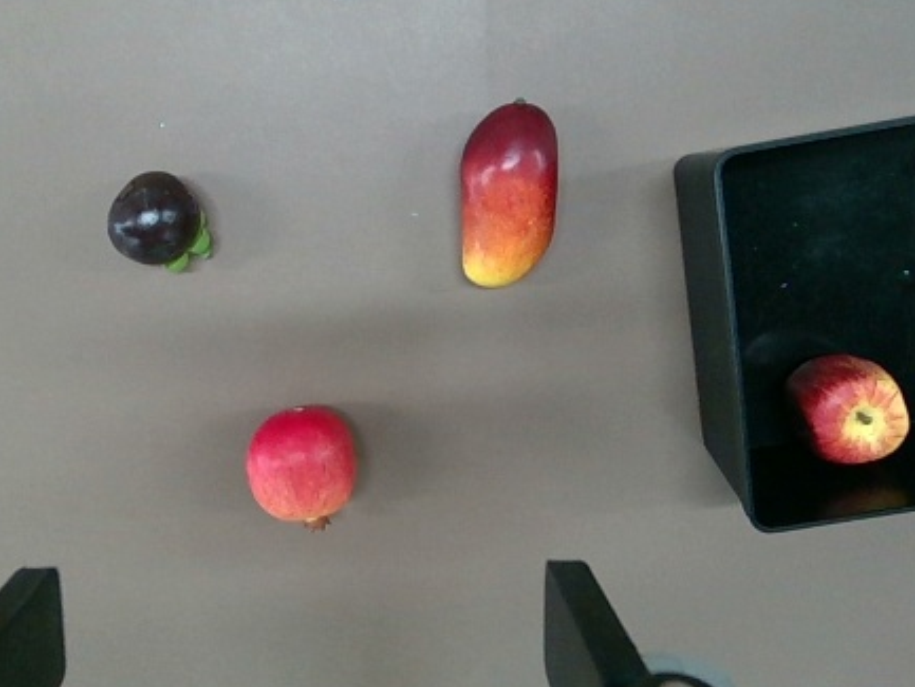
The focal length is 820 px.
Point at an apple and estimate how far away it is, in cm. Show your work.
Position in the image: (848, 400)
Endpoints: (828, 355), (874, 460)
Size in pixels = √((874 - 828)² + (460 - 355)²) = 115 px
Physical size ≈ 7.2 cm
Distance from the camera = focal length × physical size / size in pixels = 820 × 7.2 / 115 = 51.3 cm
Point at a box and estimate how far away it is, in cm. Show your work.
Position in the image: (825, 244)
Endpoints: (850, 130), (892, 510)
Size in pixels = √((892 - 850)² + (510 - 130)²) = 382 px
Physical size ≈ 25.0 cm
Distance from the camera = focal length × physical size / size in pixels = 820 × 25.0 / 382 = 53.7 cm
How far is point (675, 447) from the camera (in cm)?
60.0
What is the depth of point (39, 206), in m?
0.58
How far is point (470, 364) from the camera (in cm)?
59.3
